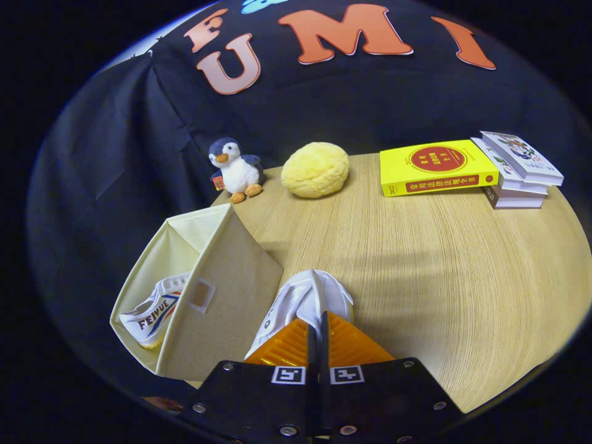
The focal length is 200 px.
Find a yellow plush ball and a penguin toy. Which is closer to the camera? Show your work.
Yellow plush ball: pixel (314, 171), depth ≈ 41.2 cm
Penguin toy: pixel (240, 171), depth ≈ 54.2 cm
Compare the depths: 41.2 < 54.2
Closer: yellow plush ball
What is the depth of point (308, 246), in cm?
37.3
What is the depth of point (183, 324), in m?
0.144
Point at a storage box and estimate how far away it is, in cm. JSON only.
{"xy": [229, 275], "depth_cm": 22.4}
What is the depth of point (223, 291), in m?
0.208
